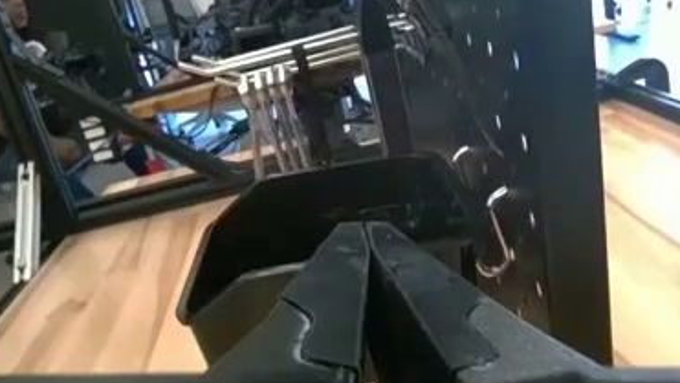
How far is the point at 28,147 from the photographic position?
2.325 feet

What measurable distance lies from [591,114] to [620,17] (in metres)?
4.776

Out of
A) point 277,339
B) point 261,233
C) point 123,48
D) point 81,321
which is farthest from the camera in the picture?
point 123,48

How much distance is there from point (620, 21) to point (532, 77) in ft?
15.440

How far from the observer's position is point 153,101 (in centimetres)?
188.6

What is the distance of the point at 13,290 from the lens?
0.640m

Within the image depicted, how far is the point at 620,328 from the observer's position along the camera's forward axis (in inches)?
14.75

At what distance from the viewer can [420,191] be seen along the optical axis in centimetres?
28.3

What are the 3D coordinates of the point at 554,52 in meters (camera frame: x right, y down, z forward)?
(0.057, -0.037, 0.158)

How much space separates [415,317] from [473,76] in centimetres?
14.4

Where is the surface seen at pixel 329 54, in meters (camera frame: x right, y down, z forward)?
(-0.010, -0.125, 0.532)

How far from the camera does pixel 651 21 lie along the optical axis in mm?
4303

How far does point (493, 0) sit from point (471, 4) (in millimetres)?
16

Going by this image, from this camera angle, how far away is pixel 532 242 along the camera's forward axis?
19.0 centimetres

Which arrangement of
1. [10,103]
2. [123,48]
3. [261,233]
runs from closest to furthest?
[261,233] → [10,103] → [123,48]

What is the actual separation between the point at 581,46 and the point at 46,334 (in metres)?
0.526

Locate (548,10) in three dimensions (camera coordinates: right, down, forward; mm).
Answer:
(55, -48, 154)

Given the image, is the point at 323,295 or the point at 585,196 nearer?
the point at 323,295

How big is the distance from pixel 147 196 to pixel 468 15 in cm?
64.8

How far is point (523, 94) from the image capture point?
0.170 metres

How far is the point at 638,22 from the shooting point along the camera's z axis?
13.865ft

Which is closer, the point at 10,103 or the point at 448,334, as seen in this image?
the point at 448,334

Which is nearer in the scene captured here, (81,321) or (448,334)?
(448,334)
